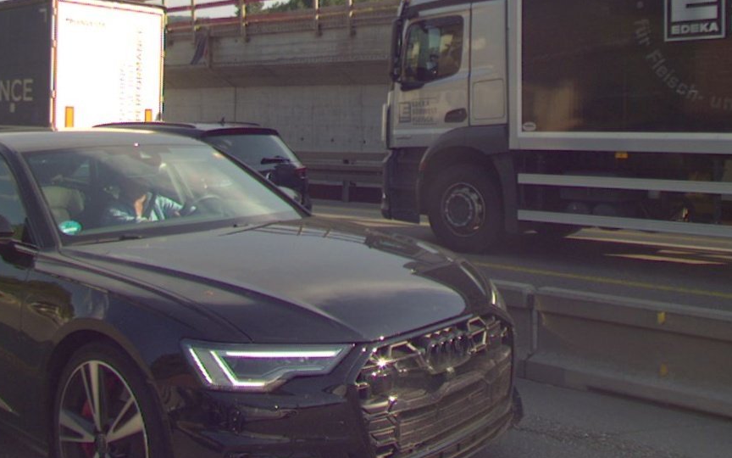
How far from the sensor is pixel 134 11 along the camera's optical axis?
16792 mm

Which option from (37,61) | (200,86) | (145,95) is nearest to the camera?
(37,61)

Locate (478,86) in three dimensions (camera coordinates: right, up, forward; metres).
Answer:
(1.24, 1.53, 9.33)

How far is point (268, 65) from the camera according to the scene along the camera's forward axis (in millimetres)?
22100

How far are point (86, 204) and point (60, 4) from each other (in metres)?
11.7

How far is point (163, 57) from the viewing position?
17056mm

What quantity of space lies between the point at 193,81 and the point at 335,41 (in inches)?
250

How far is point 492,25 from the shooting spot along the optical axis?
9.17 m

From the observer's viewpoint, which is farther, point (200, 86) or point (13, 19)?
point (200, 86)

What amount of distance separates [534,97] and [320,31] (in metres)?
12.7

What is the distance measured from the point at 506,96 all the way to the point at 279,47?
1363 centimetres

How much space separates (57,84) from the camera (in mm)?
15414

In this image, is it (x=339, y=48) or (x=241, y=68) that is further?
(x=241, y=68)

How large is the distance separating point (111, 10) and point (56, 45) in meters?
1.35

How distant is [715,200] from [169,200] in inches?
214

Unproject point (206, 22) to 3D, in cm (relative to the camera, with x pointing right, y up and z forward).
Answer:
(-454, 565, 2333)

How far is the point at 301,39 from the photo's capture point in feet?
69.7

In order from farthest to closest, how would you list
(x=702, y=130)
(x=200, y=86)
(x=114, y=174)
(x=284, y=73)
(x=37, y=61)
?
(x=200, y=86)
(x=284, y=73)
(x=37, y=61)
(x=702, y=130)
(x=114, y=174)

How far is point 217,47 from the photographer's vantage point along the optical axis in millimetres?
23336

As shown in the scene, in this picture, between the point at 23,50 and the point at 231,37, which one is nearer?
the point at 23,50

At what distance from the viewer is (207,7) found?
23.3m

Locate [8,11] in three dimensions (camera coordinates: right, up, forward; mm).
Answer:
(-7344, 4302, 16740)

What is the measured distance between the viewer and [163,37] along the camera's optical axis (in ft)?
55.6
